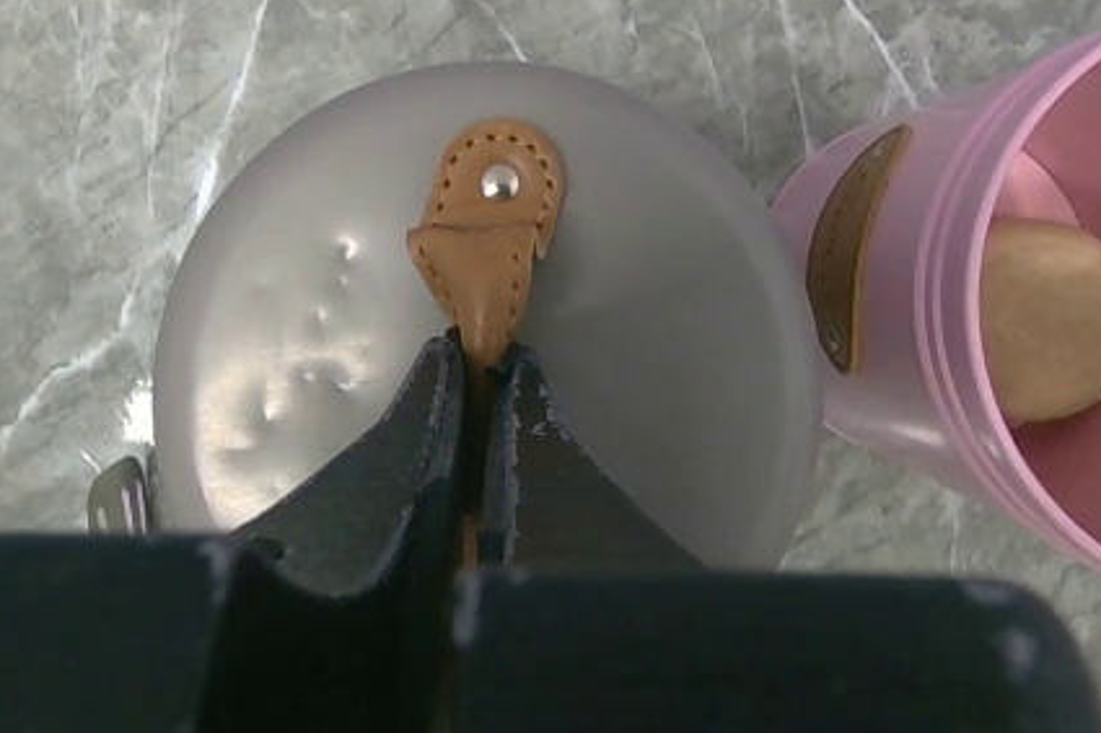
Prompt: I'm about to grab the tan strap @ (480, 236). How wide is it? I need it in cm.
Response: 1.9 cm

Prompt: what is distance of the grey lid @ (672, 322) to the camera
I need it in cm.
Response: 15.5 cm

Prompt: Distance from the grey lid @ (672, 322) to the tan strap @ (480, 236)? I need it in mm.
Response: 33 mm

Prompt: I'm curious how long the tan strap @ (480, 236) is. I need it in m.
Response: 0.032 m

